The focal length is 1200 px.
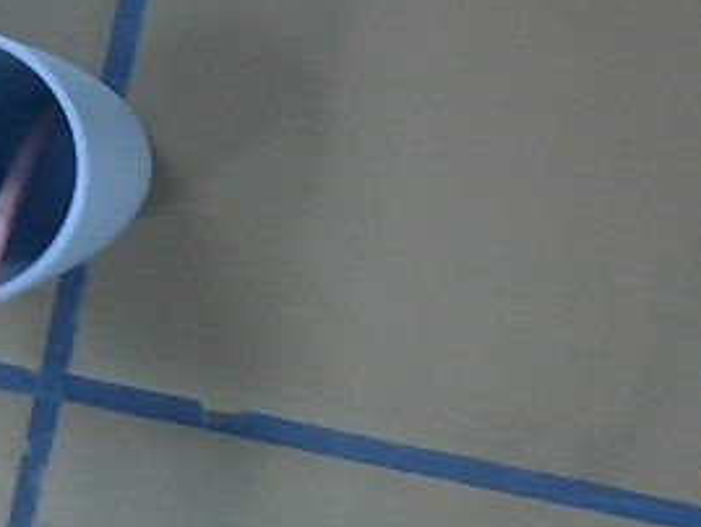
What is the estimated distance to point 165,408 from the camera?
44.9 centimetres

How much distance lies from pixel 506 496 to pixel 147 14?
0.214m

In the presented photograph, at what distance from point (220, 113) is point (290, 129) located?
0.084ft

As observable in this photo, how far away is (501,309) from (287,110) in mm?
104

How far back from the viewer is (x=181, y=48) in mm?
435

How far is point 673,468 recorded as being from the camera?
0.424 meters

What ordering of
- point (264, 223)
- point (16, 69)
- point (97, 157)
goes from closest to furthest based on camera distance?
1. point (97, 157)
2. point (16, 69)
3. point (264, 223)

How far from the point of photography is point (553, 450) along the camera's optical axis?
1.410 feet

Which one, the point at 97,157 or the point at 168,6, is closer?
the point at 97,157

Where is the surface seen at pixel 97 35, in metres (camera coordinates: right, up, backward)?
(-0.089, 0.081, -0.439)

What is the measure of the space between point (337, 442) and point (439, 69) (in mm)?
138

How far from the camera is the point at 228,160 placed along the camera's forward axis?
0.437 metres

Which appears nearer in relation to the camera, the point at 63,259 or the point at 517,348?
the point at 63,259

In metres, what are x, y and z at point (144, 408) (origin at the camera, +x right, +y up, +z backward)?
(-0.073, -0.052, -0.450)

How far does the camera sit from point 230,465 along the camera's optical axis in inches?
17.61

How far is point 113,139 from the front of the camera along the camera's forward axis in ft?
1.221

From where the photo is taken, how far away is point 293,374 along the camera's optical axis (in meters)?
0.441

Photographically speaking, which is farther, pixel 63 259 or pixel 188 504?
pixel 188 504

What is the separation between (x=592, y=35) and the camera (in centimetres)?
41.3

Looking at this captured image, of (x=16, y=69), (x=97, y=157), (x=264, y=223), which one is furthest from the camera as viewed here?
(x=264, y=223)

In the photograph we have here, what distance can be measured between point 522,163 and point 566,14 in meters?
0.055

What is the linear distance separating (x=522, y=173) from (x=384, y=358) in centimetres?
8.3

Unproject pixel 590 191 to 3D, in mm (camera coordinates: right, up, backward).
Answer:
(84, 25, -419)
